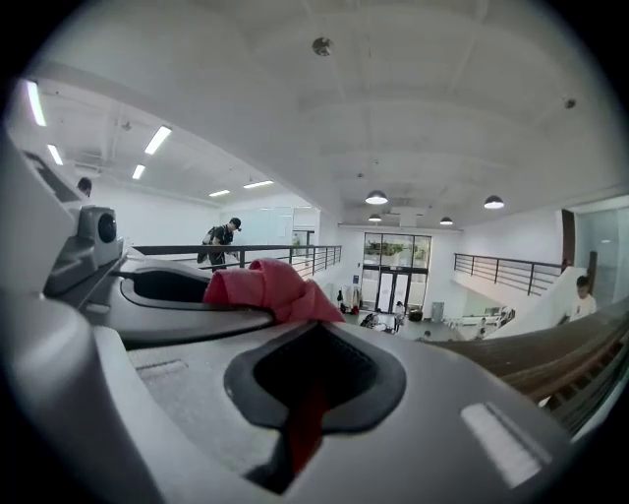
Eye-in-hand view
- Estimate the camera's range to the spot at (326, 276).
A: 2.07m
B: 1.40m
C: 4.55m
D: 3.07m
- C
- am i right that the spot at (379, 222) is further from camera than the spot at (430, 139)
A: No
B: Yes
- B
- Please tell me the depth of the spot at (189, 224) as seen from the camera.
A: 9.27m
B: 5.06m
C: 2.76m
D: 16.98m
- B
